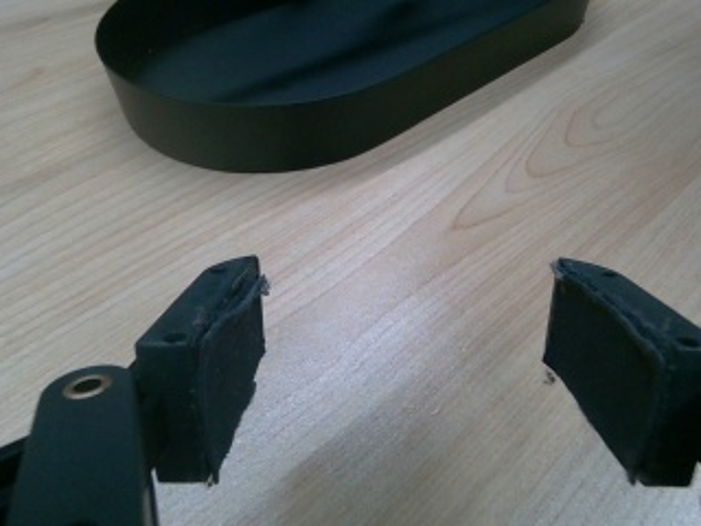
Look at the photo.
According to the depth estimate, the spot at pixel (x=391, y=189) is 187 mm from the camera.
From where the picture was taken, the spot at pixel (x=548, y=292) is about 154 mm away.
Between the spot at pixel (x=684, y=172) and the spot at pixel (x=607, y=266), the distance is 70 mm.
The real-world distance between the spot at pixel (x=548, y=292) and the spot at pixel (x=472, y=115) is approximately 102 mm.
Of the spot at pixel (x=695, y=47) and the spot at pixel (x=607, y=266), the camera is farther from the spot at pixel (x=695, y=47).
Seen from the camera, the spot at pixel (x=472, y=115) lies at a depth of 220 mm.
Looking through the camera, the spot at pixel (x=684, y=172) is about 192 mm away.
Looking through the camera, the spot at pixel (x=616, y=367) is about 76 mm away.
